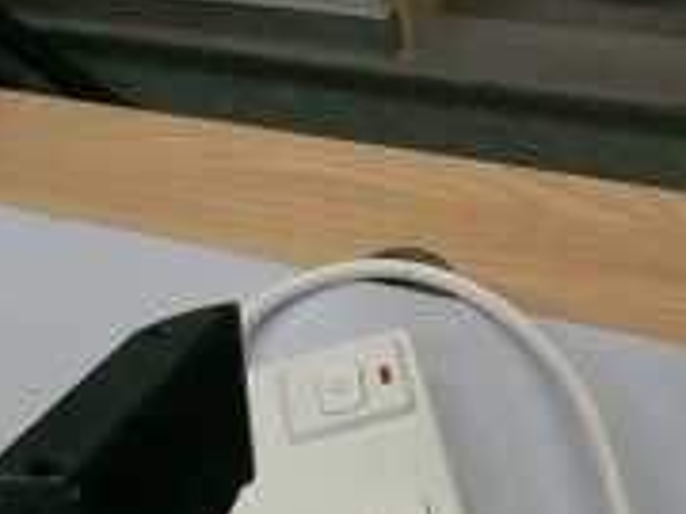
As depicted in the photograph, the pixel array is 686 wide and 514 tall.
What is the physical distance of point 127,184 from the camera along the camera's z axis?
42.1 cm

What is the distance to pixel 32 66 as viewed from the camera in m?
1.501

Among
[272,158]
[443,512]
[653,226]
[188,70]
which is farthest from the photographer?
[188,70]

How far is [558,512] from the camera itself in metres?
0.235

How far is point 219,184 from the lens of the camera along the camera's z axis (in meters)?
0.408

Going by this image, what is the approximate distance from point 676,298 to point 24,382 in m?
0.242

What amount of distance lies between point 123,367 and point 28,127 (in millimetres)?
413

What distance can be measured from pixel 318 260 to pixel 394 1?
48.11 inches

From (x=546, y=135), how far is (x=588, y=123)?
0.076 meters

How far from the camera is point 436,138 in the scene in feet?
4.580

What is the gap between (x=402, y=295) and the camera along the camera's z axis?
0.307 metres

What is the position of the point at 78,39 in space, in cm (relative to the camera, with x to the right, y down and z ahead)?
(-52.2, -43.8, 181.5)

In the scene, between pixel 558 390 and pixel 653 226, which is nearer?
pixel 558 390

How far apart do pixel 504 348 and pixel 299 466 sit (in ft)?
0.281

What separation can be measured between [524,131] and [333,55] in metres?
0.439

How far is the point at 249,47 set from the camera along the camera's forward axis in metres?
1.689

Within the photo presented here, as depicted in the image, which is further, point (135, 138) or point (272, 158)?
point (135, 138)

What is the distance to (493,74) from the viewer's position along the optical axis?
4.906 feet

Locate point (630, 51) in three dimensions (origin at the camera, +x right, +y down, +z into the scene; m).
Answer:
(0.530, -0.380, 1.473)

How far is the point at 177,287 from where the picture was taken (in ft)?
1.092

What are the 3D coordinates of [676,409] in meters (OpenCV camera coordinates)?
(0.107, 0.049, 0.250)

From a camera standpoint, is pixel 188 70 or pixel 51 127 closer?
pixel 51 127

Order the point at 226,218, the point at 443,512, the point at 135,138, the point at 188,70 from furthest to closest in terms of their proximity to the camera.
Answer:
the point at 188,70, the point at 135,138, the point at 226,218, the point at 443,512
